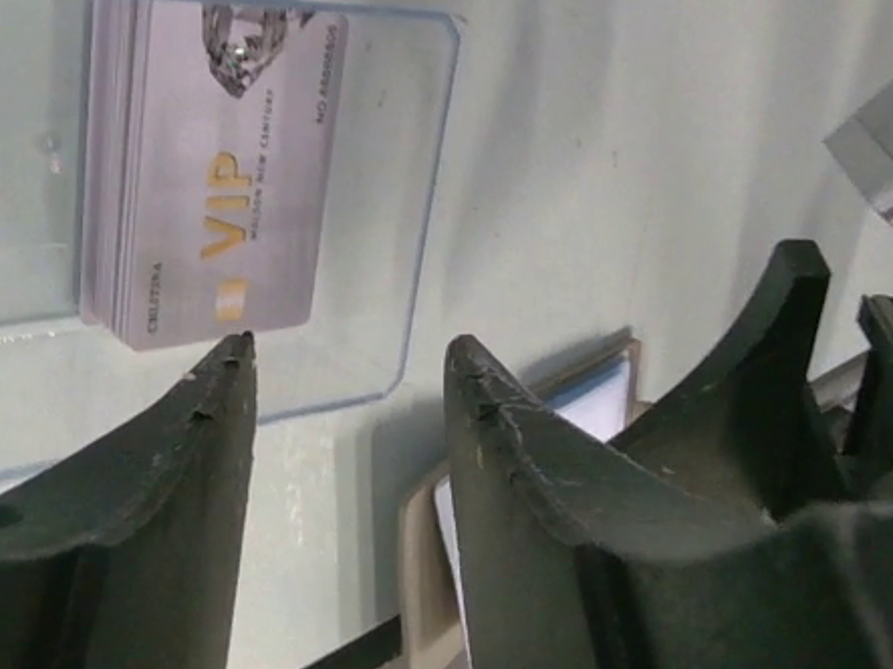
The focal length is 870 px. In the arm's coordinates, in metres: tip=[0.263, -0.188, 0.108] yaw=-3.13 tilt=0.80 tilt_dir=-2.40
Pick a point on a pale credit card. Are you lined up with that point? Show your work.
Pale credit card: pixel (230, 150)
Where the gripper would land if it went straight down: (157, 229)
Error right in the image ≈ 0.020 m
Error up in the image ≈ 0.016 m
Image right, in the arm's axes = (cos(yaw), sin(yaw)) = (cos(-3.13), sin(-3.13)) = (-1.000, -0.012)
Image up, in the arm's axes = (-sin(yaw), cos(yaw)) = (0.012, -1.000)
Move = error right × image right + error up × image up = 0.020 × (-1.000, -0.012) + 0.016 × (0.012, -1.000) = (-0.020, -0.016) m
Target = tip + move = (0.263, -0.188) + (-0.020, -0.016) = (0.243, -0.204) m
Distance to move = √((-0.020)² + (-0.016)²) = 0.026 m
Lined up (within 0.02 m)? 0.026 ≥ 0.02, so no
